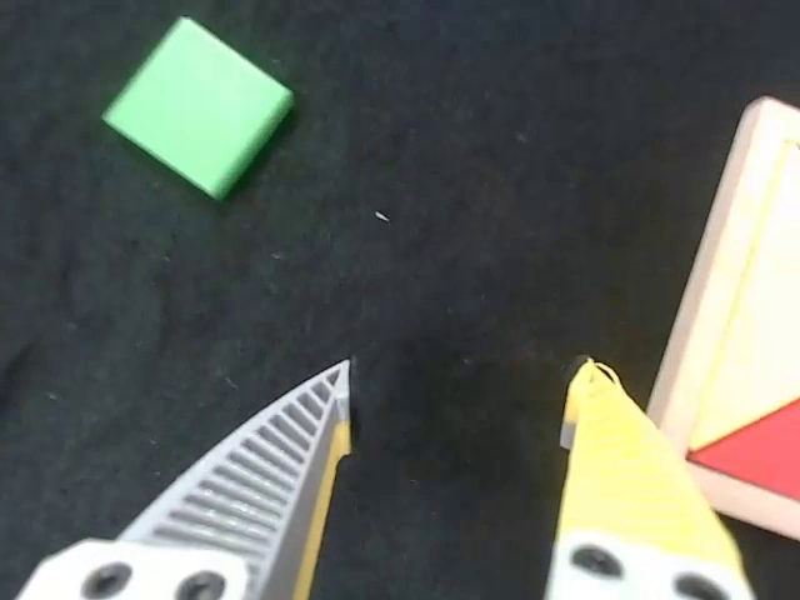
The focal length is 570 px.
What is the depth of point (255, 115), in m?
0.156
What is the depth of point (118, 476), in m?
0.153
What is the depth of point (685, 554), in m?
0.076
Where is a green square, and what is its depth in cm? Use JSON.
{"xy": [198, 105], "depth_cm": 15.5}
